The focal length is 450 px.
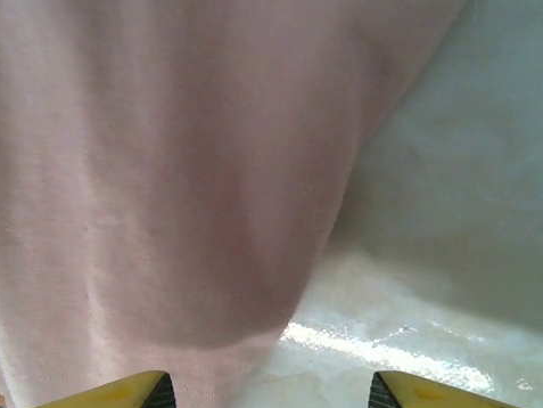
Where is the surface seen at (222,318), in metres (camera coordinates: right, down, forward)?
(-0.014, 0.033, 0.127)

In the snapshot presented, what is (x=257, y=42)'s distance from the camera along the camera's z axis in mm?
109

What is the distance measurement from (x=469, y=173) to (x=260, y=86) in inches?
2.09

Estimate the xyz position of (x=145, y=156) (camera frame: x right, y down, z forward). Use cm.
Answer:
(-3.5, -1.3, 12.4)

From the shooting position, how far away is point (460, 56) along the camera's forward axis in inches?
3.82

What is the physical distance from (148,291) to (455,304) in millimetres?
84

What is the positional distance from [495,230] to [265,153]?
0.057 m

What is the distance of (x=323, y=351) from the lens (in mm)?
123

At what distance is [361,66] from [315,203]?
34 millimetres

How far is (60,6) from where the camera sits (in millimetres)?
122

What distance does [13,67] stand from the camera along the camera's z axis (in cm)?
13.1

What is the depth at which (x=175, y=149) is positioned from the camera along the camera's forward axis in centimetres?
12.2

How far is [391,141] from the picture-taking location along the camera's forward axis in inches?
4.14

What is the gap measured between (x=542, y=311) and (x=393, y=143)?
0.051 m

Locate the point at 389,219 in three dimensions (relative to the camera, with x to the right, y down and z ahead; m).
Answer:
(0.029, 0.004, 0.108)

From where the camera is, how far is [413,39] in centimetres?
10.0

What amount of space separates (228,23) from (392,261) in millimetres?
71

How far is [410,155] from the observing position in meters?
0.104

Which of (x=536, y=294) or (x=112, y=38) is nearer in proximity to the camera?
(x=536, y=294)

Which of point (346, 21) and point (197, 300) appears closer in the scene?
point (346, 21)
